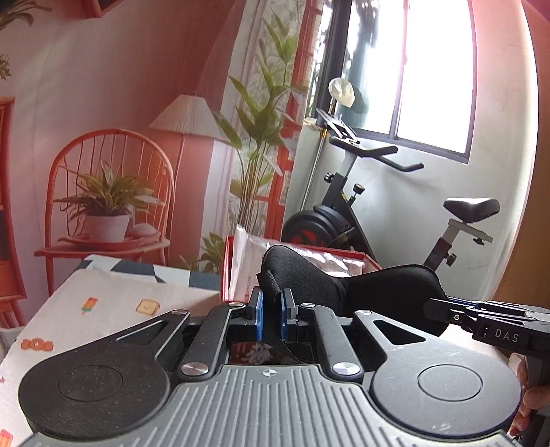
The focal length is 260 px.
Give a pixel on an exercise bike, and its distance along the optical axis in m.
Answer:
[338, 192], 1.198 m

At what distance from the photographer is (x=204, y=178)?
82.4cm

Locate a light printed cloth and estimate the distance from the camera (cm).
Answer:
[113,309], 38.7 cm

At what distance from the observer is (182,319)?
0.290 feet

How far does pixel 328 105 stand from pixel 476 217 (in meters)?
1.233

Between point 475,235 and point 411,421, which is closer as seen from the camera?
point 411,421

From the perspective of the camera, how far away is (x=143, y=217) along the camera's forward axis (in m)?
0.733

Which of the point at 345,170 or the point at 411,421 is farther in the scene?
the point at 345,170

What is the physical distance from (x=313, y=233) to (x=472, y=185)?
85.7cm

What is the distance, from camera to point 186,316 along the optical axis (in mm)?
92

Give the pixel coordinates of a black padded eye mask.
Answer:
(344,285)

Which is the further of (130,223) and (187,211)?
(187,211)

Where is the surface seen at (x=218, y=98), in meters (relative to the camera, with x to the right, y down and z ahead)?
(-0.168, -0.430, 0.739)

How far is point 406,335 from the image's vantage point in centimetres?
7.6

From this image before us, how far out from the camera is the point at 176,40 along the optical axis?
0.568 m

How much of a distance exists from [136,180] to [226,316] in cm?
71.8

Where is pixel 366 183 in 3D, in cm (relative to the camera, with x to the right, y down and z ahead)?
(54.7, -27.9, 138.1)

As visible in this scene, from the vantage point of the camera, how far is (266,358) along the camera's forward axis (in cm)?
32.3

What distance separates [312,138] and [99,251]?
132.8 cm

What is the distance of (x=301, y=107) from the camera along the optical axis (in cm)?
96.7
